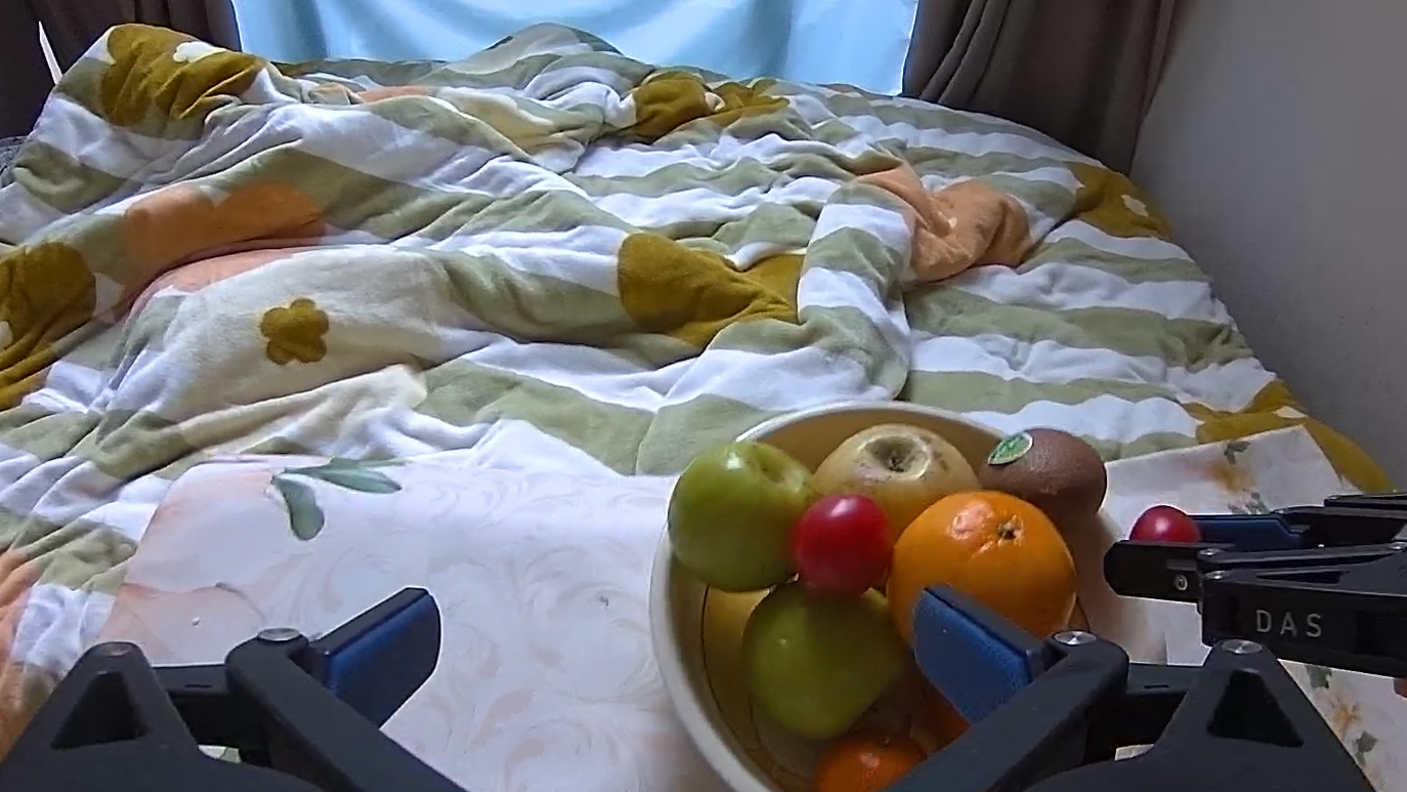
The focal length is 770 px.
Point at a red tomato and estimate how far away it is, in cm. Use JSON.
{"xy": [842, 536], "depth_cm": 20.7}
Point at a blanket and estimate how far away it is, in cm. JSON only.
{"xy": [547, 249], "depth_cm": 66.1}
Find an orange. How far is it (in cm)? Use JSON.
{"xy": [990, 545], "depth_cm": 19.0}
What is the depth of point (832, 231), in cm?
70.0
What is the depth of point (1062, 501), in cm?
24.3
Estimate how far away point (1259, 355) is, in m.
0.840
